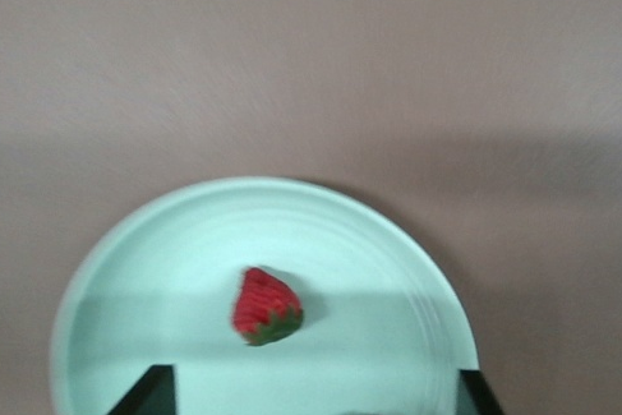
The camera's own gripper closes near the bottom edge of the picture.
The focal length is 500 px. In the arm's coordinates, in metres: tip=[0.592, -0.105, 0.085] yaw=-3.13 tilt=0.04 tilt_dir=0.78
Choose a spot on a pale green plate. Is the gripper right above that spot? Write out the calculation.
Pale green plate: at (356, 284)
Going straight down, the gripper lands at: (331, 318)
Error right in the picture ≈ 0.013 m
Error up in the picture ≈ 0.018 m
Picture right, in the arm's axes = (cos(yaw), sin(yaw)) = (cos(-3.13), sin(-3.13)) = (-1.000, -0.012)
Picture up, in the arm's axes = (-sin(yaw), cos(yaw)) = (0.012, -1.000)
Move = error right * picture right + error up * picture up = 0.013 * (-1.000, -0.012) + 0.018 * (0.012, -1.000) = (-0.013, -0.018) m
Target = tip + move = (0.592, -0.105) + (-0.013, -0.018) = (0.579, -0.123) m
Length of the move = sqrt((-0.013)^2 + (-0.018)^2) = 0.022 m
Lined up (within 0.02 m)? 0.022 >= 0.02, so no
